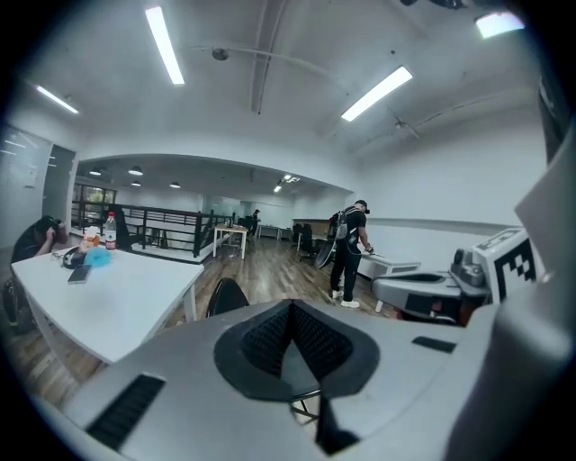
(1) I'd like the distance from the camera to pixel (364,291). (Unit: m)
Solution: approx. 2.346 m
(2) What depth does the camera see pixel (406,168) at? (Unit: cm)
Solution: approx. 221.6 cm
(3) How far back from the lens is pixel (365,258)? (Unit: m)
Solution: approx. 2.071 m
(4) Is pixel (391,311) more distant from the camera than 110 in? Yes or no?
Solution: no
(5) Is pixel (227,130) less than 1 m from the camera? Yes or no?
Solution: no
